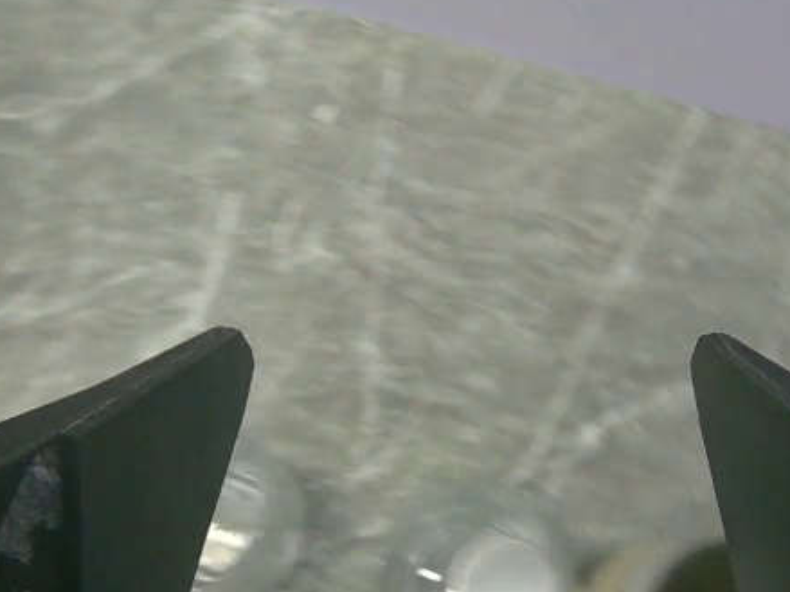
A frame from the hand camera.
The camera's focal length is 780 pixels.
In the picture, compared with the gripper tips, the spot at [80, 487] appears lower.
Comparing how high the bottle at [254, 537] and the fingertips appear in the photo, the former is lower.
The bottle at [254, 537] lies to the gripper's left.
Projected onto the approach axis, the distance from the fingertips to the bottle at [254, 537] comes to 80 mm.
